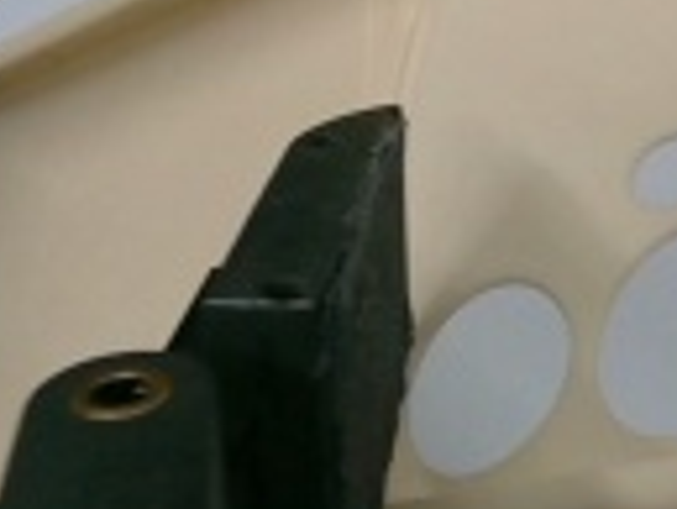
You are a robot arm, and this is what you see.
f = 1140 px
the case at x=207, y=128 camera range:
0.156 meters.
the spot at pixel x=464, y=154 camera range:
0.124 meters.
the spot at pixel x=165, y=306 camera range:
0.148 meters.
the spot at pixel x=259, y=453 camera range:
0.074 meters.
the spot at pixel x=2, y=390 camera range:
0.171 meters.
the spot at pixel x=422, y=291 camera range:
0.123 meters.
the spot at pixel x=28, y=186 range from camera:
0.178 meters.
